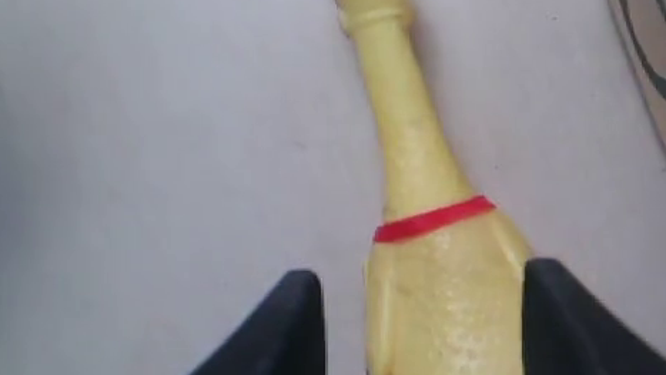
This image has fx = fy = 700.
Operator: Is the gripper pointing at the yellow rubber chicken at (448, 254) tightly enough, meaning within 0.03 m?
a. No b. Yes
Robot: a. No
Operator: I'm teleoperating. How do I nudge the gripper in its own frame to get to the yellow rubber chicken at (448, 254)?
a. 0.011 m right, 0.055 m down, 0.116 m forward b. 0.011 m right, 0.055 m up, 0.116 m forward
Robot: a. 0.011 m right, 0.055 m down, 0.116 m forward
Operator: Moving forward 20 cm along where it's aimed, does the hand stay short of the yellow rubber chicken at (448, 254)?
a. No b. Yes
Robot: a. No
